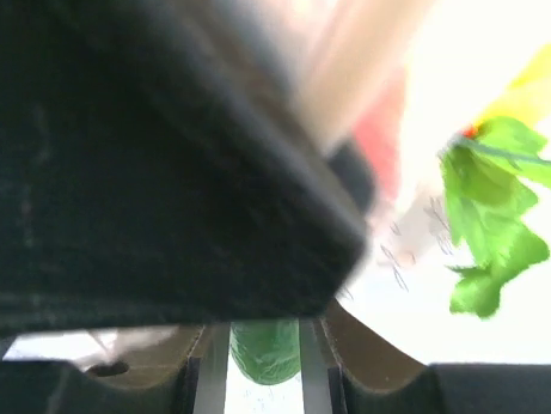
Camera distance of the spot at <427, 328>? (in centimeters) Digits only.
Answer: 20.0
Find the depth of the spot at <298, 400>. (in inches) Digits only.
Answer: 8.4
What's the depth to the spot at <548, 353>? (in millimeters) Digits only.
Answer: 186
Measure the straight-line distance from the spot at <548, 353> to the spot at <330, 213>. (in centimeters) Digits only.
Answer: 19.0
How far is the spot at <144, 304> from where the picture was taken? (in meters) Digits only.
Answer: 0.039
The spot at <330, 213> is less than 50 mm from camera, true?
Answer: Yep.
